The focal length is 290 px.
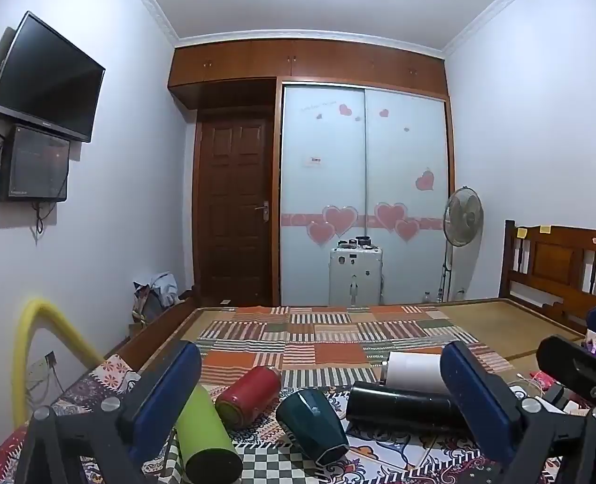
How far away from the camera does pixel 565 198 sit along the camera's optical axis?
1012 mm

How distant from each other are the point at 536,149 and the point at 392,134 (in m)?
1.26

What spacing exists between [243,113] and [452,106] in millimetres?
2108

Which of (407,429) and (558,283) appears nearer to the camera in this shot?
(407,429)

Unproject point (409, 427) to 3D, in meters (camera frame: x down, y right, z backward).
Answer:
(0.244, 0.144, -0.303)

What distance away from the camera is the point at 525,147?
130.9 cm

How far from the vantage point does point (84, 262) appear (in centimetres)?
126.3

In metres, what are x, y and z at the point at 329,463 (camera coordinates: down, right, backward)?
(0.261, 0.032, -0.267)

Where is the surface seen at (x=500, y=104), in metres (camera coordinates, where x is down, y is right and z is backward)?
(-1.009, 1.389, -1.494)

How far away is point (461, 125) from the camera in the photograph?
2074mm

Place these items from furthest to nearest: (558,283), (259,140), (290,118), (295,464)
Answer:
(259,140), (290,118), (558,283), (295,464)

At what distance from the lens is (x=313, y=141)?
228.7 centimetres

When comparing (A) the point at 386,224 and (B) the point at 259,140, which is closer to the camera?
(A) the point at 386,224

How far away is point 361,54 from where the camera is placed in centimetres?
217.2

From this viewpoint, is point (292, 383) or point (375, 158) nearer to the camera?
point (292, 383)

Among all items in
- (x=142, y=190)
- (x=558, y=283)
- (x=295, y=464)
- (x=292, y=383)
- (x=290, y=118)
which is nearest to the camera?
(x=295, y=464)

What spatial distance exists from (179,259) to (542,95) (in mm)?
3304

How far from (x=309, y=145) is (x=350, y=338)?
1683 mm

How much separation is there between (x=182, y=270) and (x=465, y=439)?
2.98 meters

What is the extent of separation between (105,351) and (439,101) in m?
3.27

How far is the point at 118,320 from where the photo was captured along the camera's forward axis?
5.164ft

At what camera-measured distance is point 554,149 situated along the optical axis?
1053mm

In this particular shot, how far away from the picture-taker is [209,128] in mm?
2865
